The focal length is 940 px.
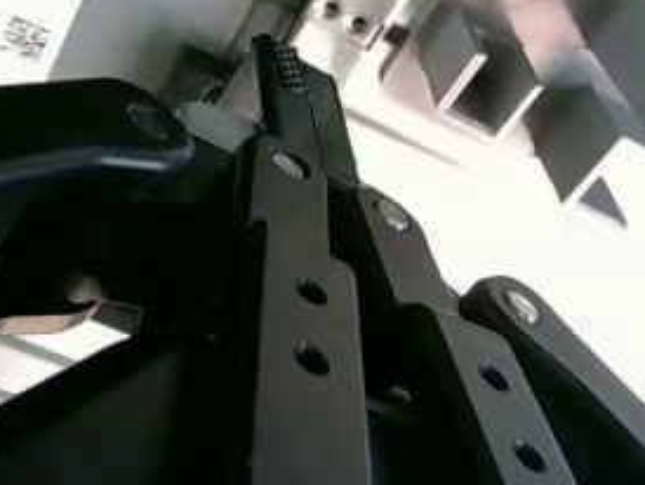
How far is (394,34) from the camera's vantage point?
0.39 m

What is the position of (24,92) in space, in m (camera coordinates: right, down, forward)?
(-0.035, -0.017, 0.105)

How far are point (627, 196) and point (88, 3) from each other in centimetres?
29.6

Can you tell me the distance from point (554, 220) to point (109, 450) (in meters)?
0.39

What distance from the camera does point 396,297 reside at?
110 mm

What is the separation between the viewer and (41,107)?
0.344 feet

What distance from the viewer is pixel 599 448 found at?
4.34 inches

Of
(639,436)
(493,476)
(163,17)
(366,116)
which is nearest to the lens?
(493,476)

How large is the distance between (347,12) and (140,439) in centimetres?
13.9

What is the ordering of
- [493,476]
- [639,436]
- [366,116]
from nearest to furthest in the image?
1. [493,476]
2. [639,436]
3. [366,116]

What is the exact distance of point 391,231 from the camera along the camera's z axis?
126 millimetres

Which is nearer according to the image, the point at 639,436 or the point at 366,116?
the point at 639,436

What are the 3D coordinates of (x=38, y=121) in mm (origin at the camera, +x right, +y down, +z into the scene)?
(-32, -14, 103)

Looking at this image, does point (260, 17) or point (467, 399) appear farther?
point (260, 17)

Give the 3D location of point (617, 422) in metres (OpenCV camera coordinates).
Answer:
(0.032, 0.020, 0.110)

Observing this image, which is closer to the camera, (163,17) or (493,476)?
(493,476)

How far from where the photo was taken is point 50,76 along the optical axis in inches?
8.59

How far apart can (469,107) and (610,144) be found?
56 millimetres

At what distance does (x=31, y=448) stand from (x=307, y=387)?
0.02 meters

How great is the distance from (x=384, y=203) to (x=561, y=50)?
0.917 ft

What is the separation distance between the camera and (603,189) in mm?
415

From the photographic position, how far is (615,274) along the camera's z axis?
0.47m

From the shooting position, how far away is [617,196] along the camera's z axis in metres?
0.43
